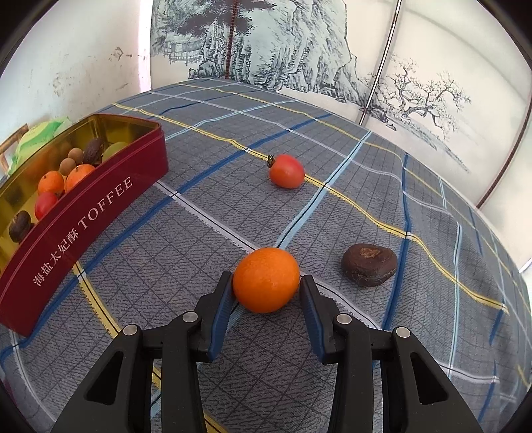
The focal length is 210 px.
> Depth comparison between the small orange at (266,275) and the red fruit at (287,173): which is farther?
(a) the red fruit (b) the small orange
a
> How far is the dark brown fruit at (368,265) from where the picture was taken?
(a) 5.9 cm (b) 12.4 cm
b
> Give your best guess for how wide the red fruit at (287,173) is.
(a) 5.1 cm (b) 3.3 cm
b
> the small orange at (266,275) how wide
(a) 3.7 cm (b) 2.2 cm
a
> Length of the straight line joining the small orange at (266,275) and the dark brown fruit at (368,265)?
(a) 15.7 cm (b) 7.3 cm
b
